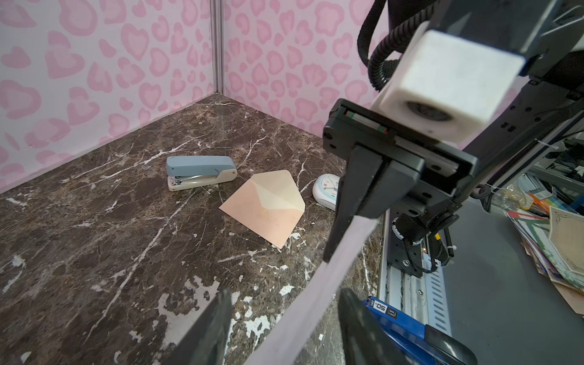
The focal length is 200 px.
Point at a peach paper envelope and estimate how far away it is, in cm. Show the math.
Location: (259, 217)
Edges: (244, 183), (299, 220)
Size in pixels = √((299 − 244)² + (220 − 183)²) = 66 px
True size ≈ 16.0 cm
Distance = focal length × true size ÷ size in pixels = 200 × 16.0 ÷ 66 = 48.5 cm
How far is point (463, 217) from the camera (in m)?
0.576
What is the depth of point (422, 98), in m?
0.072
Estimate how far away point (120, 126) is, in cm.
56.8
